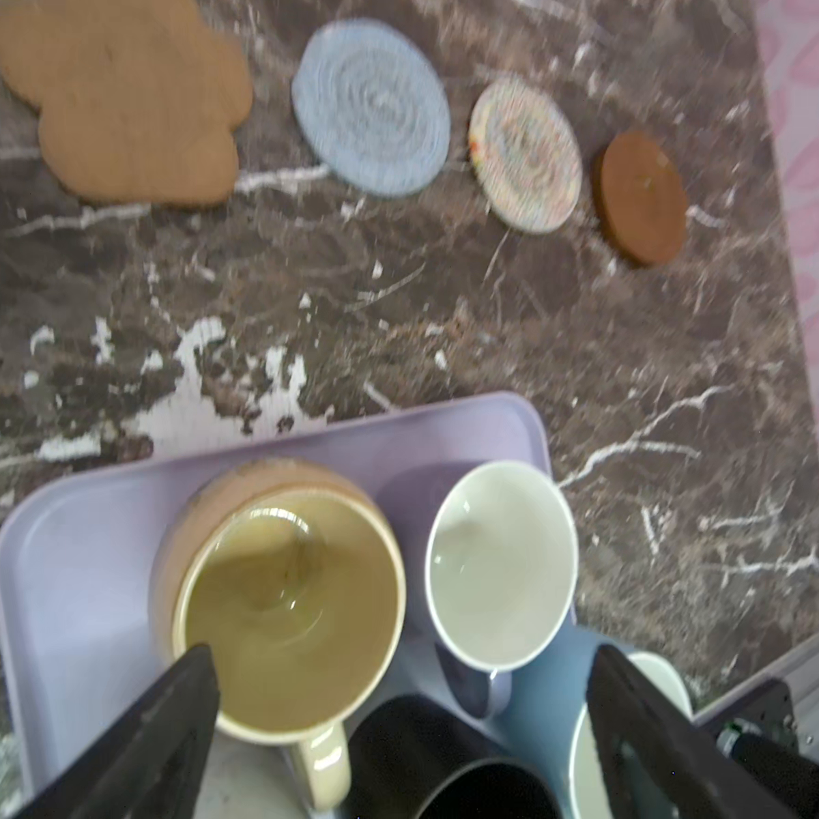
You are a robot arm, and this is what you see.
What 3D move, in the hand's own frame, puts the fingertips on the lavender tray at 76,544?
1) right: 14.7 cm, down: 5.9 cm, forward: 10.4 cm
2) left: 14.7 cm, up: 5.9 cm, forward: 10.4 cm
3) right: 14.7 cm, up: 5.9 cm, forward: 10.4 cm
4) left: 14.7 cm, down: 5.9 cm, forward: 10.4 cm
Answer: 4) left: 14.7 cm, down: 5.9 cm, forward: 10.4 cm
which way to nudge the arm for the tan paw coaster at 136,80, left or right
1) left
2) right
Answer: 1) left
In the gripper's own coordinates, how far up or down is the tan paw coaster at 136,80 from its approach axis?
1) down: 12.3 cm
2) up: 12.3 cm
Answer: 2) up: 12.3 cm
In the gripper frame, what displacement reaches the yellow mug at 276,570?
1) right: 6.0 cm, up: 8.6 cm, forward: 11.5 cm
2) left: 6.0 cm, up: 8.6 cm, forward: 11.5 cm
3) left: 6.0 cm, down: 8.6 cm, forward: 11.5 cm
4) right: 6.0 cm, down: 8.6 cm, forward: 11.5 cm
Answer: 3) left: 6.0 cm, down: 8.6 cm, forward: 11.5 cm
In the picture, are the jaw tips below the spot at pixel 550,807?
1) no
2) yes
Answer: 1) no
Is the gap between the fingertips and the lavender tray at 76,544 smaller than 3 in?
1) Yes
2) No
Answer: 2) No
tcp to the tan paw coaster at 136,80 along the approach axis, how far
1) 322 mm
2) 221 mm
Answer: 2) 221 mm
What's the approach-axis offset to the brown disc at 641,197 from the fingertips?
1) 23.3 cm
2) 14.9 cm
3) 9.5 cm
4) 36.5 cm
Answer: 4) 36.5 cm
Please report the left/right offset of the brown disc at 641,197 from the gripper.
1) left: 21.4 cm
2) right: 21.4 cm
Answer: 2) right: 21.4 cm
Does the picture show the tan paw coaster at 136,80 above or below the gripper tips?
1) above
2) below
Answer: 1) above
